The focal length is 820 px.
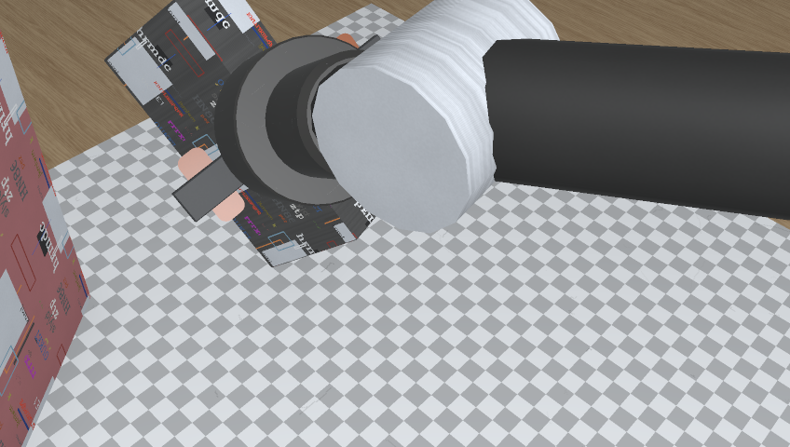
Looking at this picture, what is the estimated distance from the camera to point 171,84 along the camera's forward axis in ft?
1.53

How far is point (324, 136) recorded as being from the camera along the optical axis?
23.9cm

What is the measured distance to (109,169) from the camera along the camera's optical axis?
61.6 cm

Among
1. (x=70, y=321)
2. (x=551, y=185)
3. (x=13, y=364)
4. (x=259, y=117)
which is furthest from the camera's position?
(x=70, y=321)

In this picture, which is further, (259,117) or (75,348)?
(75,348)

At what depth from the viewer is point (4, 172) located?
15.91 inches

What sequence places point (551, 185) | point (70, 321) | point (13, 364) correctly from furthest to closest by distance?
point (70, 321)
point (13, 364)
point (551, 185)

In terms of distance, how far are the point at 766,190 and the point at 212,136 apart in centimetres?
34.6

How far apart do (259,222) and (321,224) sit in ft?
0.16

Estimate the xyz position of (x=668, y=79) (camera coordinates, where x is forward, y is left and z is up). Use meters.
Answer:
(0.200, -0.066, 0.035)

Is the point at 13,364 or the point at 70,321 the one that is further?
the point at 70,321

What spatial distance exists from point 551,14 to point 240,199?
2.26 meters

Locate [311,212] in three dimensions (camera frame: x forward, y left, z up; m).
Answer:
(0.476, 0.048, 0.006)

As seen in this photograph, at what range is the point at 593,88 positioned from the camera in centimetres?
20.6

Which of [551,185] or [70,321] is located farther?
[70,321]

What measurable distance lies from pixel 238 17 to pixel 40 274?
17.8 cm

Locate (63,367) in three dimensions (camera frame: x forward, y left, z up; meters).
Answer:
(0.494, 0.198, -0.086)

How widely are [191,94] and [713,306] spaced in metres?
0.36

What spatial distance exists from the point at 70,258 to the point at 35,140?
0.286 feet

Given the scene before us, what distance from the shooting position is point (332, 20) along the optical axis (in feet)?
7.95

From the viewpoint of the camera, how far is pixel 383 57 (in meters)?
0.21

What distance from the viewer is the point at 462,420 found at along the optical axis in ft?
1.58

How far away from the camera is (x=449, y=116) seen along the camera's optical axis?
0.679 ft
